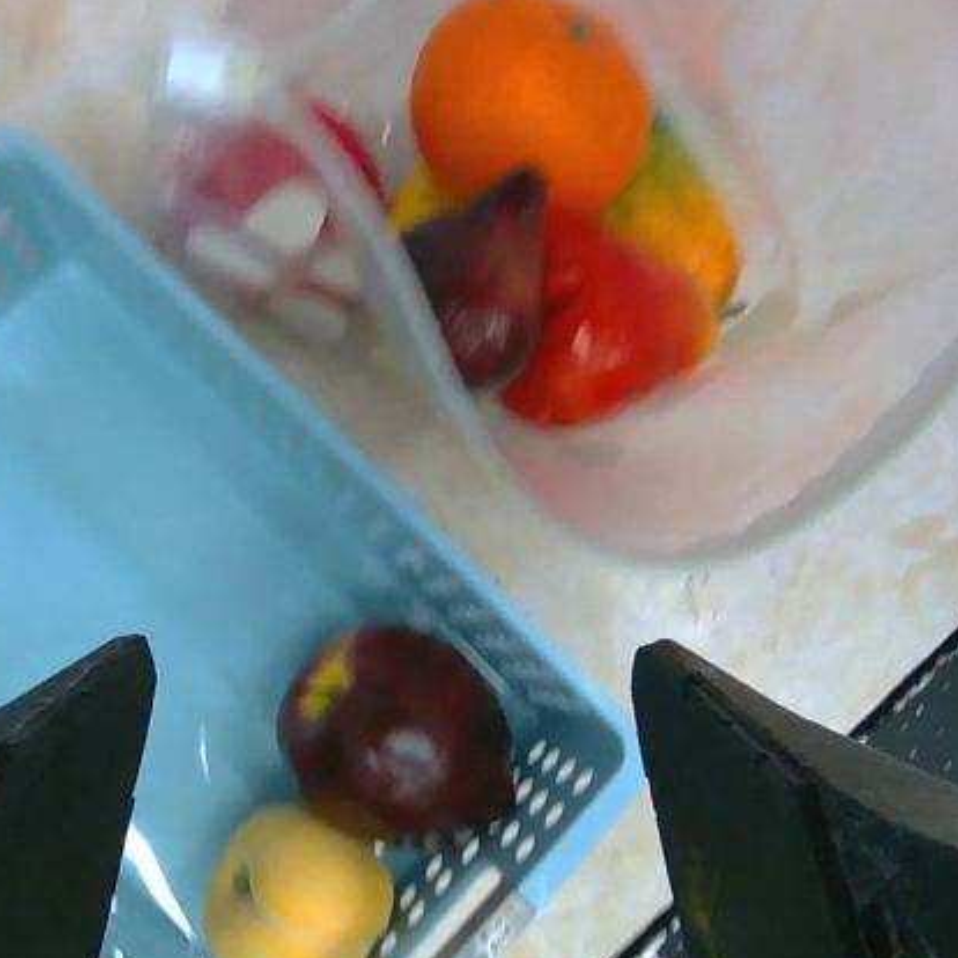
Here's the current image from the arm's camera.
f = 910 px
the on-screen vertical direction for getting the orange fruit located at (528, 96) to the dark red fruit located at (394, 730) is down
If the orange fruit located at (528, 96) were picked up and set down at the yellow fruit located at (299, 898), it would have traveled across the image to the left.
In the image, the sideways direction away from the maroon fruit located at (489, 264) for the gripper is left.
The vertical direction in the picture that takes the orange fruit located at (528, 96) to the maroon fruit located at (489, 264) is down.
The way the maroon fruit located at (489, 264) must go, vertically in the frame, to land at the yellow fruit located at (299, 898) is down.
